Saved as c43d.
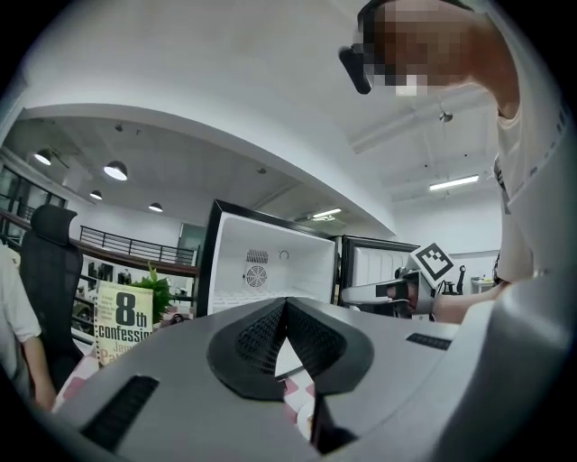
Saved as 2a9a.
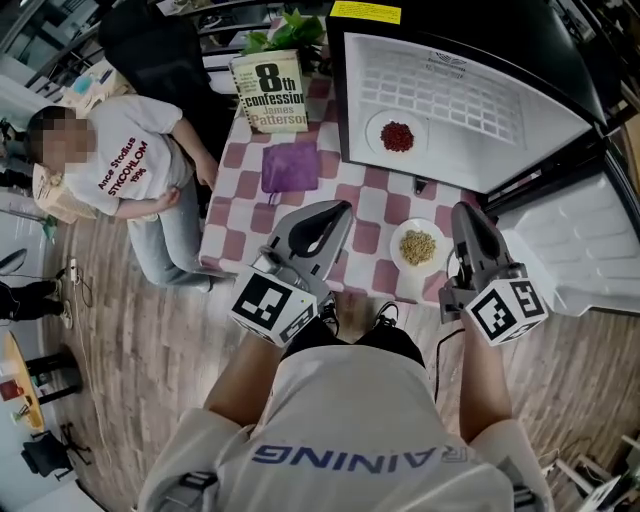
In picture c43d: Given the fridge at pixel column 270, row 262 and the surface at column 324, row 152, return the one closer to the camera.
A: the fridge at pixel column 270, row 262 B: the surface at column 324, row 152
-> A: the fridge at pixel column 270, row 262
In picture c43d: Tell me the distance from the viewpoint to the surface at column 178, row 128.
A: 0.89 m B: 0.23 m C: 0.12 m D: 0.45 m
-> A: 0.89 m
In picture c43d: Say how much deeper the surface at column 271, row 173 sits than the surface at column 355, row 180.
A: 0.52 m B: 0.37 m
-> A: 0.52 m
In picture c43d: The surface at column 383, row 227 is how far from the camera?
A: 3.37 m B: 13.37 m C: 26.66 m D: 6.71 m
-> A: 3.37 m
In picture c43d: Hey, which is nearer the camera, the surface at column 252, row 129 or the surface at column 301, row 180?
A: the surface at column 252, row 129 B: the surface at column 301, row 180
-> A: the surface at column 252, row 129
